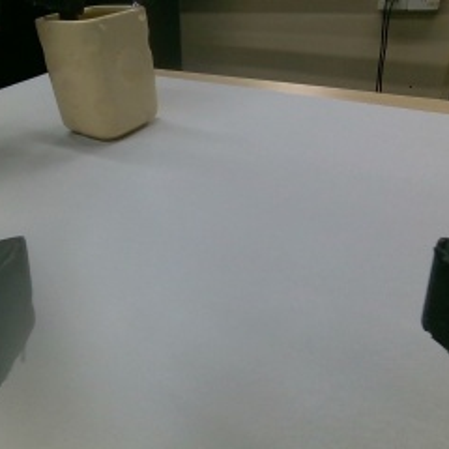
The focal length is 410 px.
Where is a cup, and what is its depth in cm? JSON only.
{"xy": [100, 72], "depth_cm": 35.4}
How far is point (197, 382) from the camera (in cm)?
17.1
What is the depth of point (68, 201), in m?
0.307
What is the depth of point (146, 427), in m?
0.157
